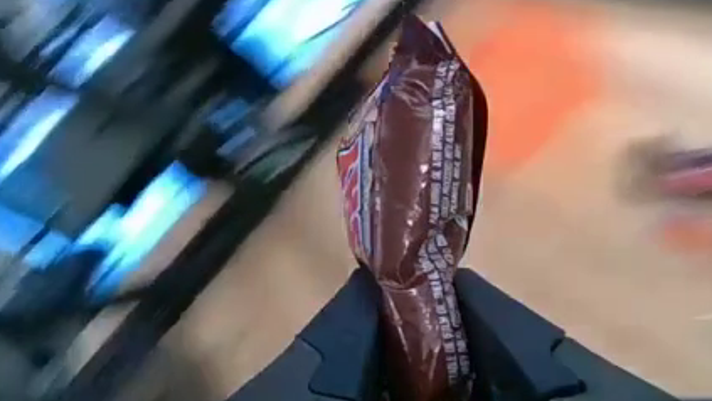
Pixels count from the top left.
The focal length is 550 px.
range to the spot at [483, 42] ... 55.9 centimetres
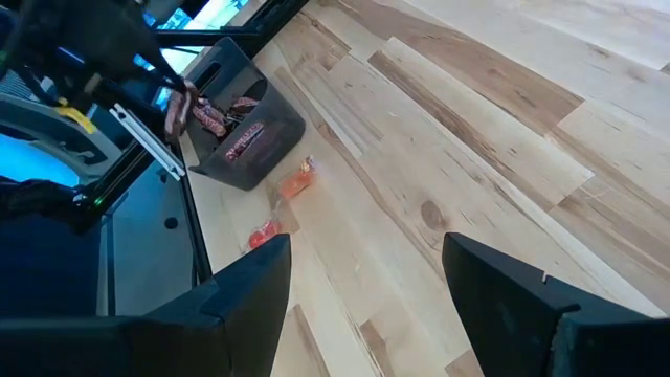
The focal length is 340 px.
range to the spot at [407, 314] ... 28.0 centimetres
